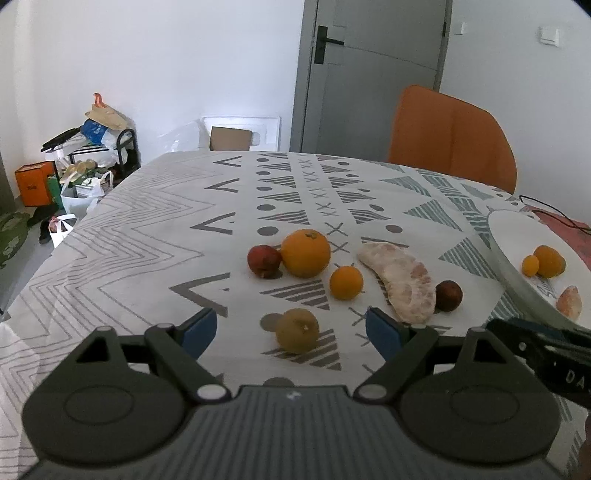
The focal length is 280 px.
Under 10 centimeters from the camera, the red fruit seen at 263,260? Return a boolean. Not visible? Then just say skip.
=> False
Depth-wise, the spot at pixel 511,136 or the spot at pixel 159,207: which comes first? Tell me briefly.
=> It's the spot at pixel 159,207.
